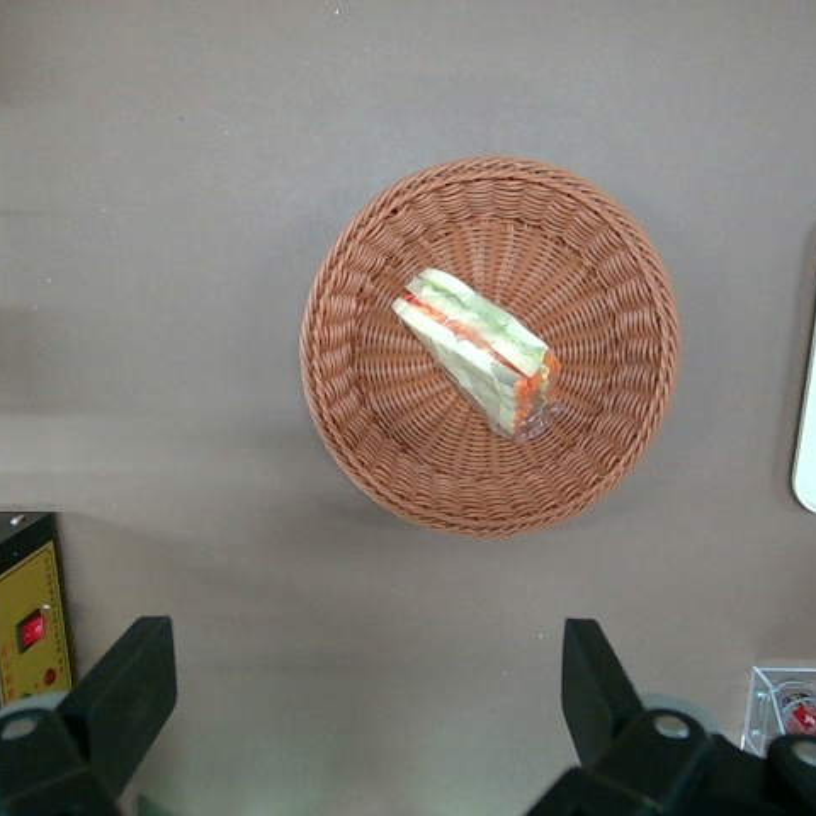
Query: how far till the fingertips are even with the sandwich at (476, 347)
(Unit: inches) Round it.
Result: about 12 in
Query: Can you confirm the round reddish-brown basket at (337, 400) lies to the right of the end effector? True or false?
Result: false
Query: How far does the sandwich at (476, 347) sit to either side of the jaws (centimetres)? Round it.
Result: right: 5 cm
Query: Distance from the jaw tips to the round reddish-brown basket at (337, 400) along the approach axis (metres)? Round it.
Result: about 0.38 m
